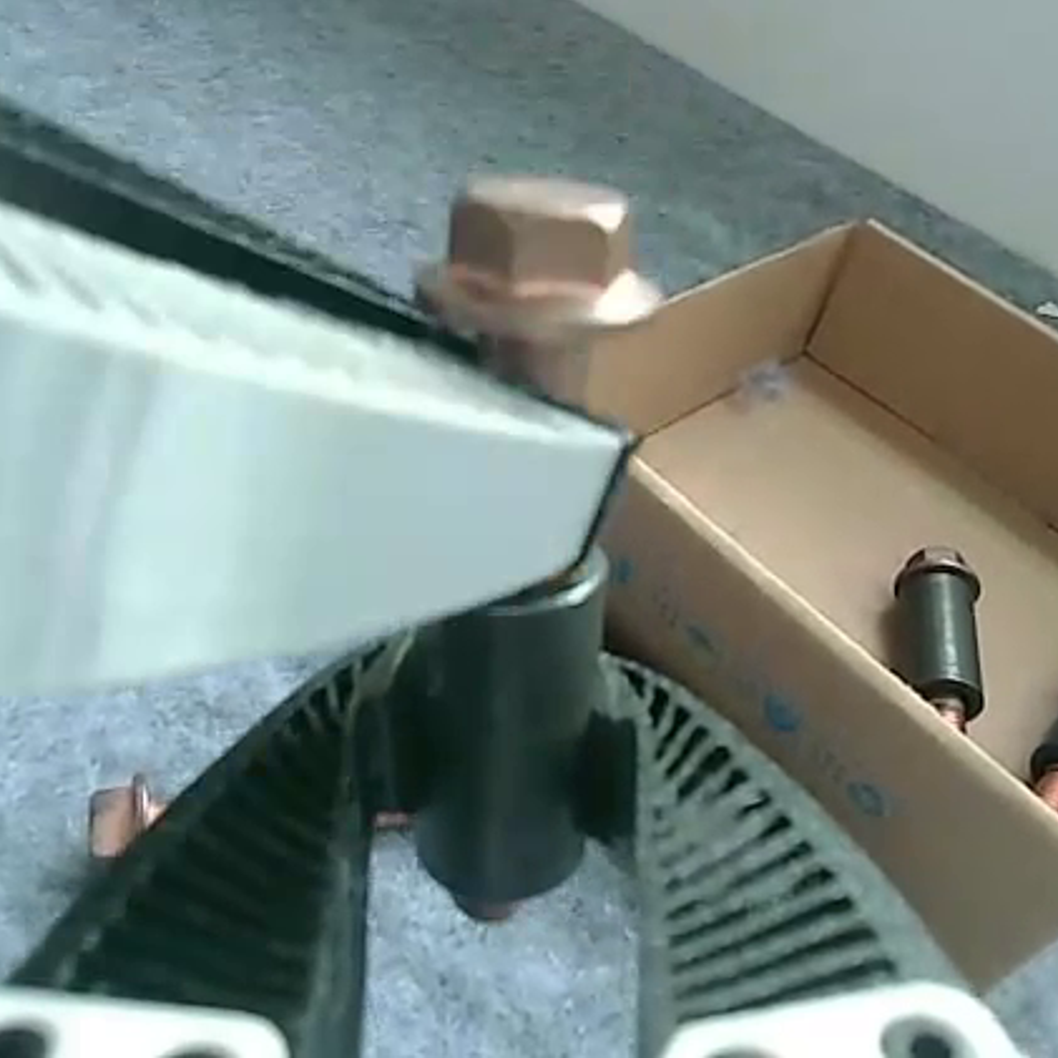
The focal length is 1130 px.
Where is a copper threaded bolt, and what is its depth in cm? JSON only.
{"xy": [539, 277], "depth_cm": 10.2}
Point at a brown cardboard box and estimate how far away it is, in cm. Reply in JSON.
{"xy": [918, 415], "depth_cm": 34.9}
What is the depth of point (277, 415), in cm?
6.7
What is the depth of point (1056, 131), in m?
0.439
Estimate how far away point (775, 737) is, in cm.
22.8
